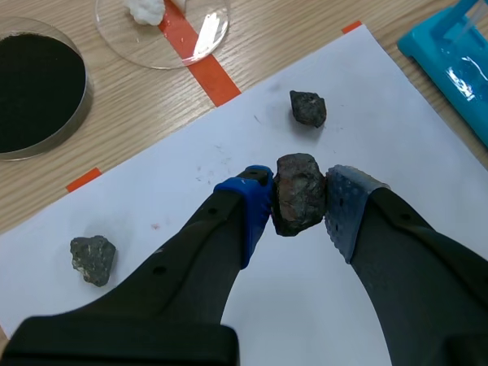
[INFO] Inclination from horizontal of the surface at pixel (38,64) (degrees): 3
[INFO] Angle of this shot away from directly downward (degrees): 15
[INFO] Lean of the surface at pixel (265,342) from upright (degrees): 90
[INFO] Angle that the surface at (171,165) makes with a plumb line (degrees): 89
